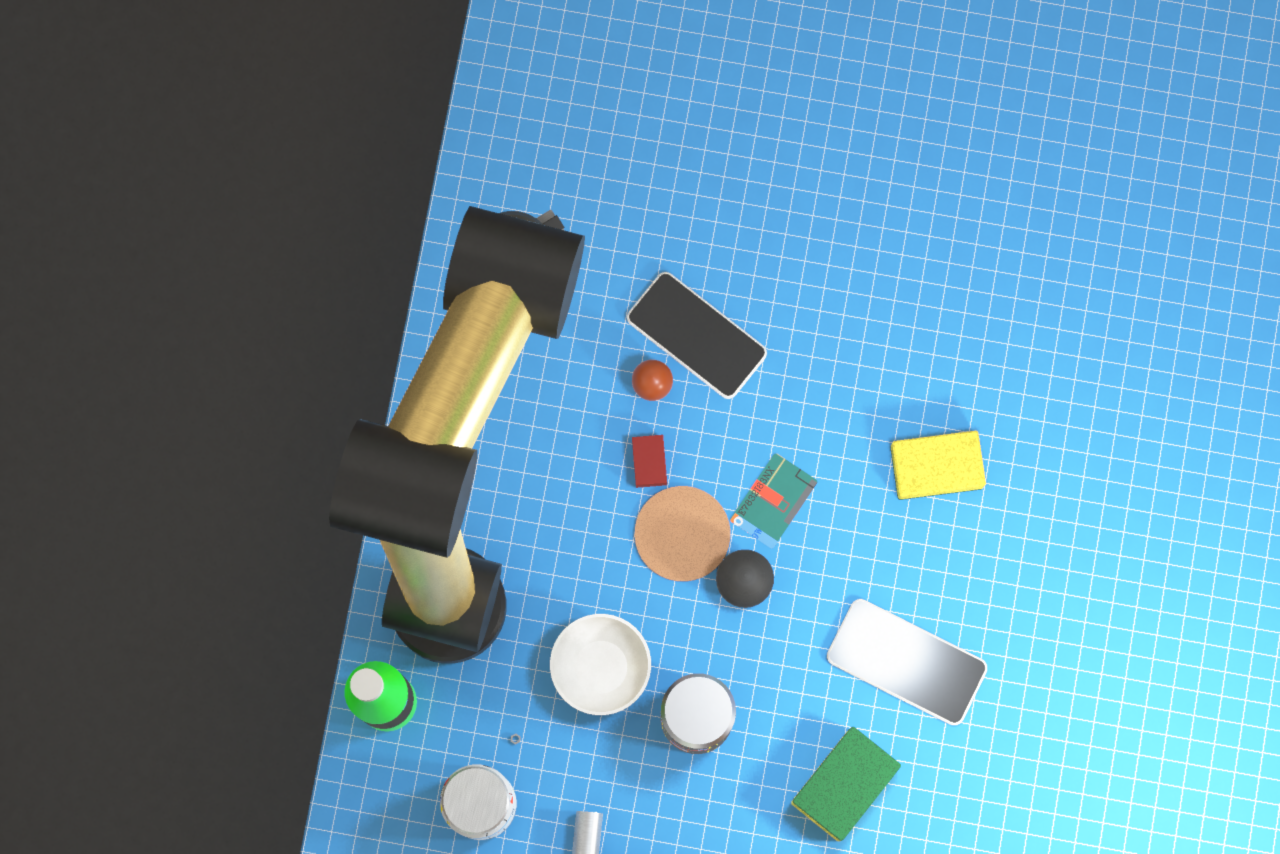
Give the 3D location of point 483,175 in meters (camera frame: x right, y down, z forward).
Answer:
(-0.165, -0.264, 3.109)

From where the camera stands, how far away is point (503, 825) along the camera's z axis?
2.914 metres

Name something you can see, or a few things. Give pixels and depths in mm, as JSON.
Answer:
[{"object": "block", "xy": [649, 461], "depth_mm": 3038}]

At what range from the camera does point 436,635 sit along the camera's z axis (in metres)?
2.906

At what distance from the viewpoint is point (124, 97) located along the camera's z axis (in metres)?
3.777

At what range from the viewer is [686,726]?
2.904 meters

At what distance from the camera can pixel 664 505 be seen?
9.997 ft

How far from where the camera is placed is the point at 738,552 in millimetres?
2999

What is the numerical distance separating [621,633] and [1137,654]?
52.8 cm

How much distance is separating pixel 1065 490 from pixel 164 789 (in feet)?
4.056

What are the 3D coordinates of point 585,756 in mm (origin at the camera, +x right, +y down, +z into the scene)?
(-55, 335, 3009)

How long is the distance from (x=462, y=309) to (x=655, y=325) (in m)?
0.673

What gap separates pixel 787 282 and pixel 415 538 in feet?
2.745

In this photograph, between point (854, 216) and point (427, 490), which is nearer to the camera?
point (427, 490)

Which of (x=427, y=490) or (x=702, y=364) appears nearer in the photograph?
(x=427, y=490)

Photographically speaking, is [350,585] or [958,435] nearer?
[958,435]

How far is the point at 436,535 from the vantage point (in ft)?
7.720

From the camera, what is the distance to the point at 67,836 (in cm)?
362.4
